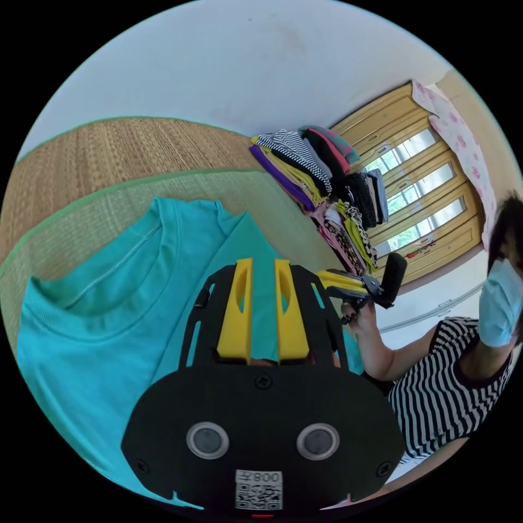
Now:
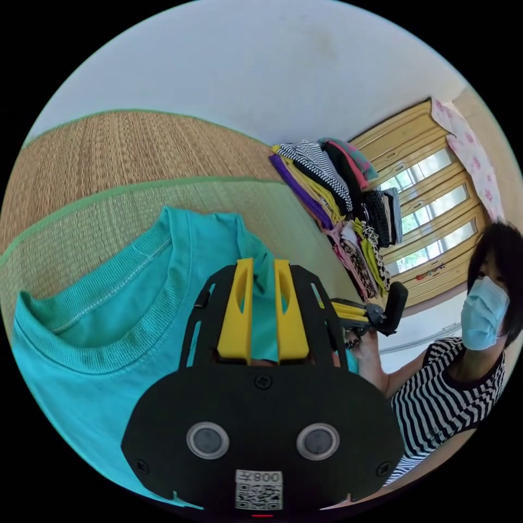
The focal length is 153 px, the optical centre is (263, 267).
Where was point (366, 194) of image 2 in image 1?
[349, 177]
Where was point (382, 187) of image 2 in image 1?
[367, 169]
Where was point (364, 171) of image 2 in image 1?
[346, 155]
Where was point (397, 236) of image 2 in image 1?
[384, 216]
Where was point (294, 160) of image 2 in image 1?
[272, 149]
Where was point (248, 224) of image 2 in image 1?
[229, 208]
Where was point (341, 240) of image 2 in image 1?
[325, 221]
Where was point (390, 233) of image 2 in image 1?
[376, 213]
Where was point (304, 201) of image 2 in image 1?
[285, 186]
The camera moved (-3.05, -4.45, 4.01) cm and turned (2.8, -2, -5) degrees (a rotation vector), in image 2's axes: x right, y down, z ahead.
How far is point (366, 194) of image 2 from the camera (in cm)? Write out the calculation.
Same point in image 1: (349, 177)
Lens distortion: too large to triangulate
Estimated depth ≈ 121.1 cm
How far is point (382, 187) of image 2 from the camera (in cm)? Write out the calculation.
Same point in image 1: (367, 169)
Lens distortion: too large to triangulate
Estimated depth ≈ 135.4 cm
